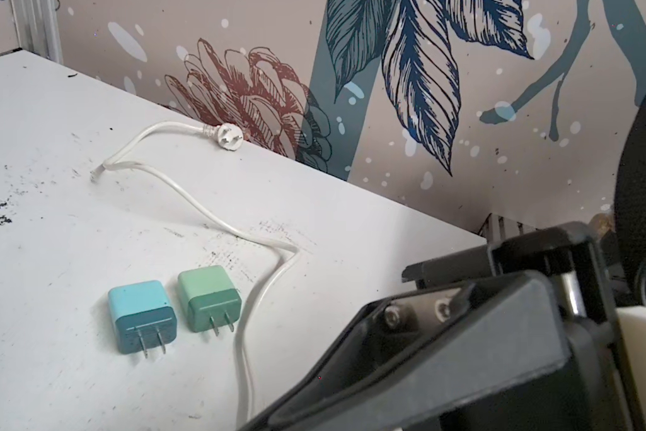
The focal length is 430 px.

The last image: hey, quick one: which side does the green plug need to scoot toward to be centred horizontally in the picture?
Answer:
right
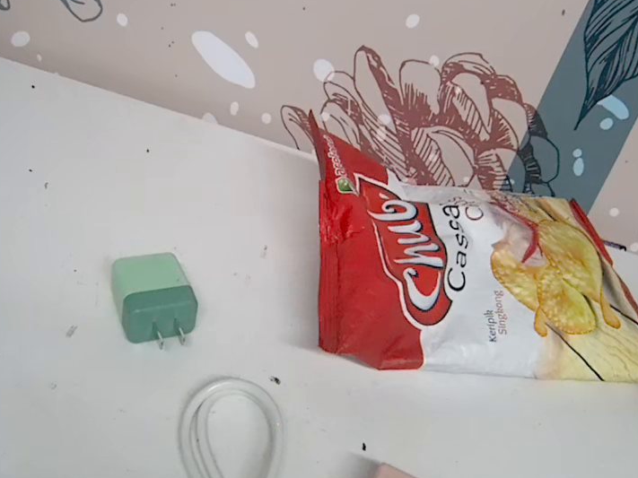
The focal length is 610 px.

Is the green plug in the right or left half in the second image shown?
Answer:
left
